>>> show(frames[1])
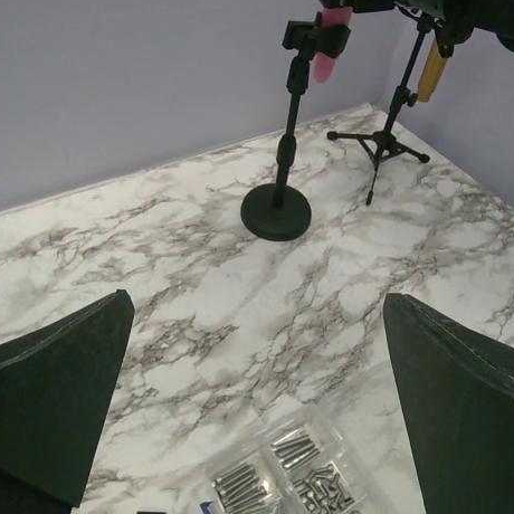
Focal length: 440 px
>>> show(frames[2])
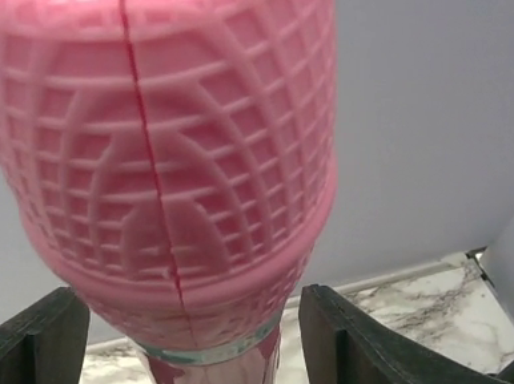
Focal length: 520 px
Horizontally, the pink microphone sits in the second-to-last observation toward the right.
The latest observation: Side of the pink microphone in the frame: left.
